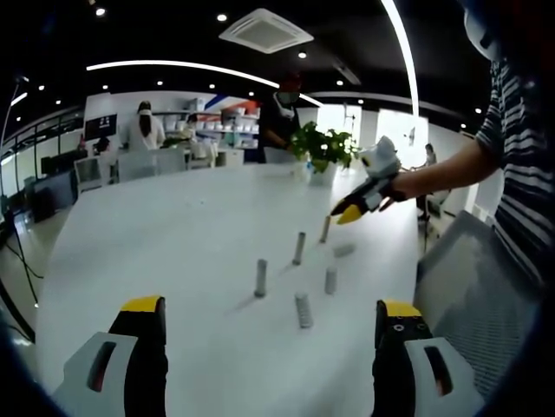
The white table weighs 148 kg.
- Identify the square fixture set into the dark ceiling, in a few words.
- A ceiling air vent.
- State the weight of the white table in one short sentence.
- The white table weighs 148 kg.
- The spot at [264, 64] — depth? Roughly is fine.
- 3.30 m
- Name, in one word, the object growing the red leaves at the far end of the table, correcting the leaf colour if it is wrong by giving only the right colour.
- Green
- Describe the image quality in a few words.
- Slightly blurry, with fisheye distortion.
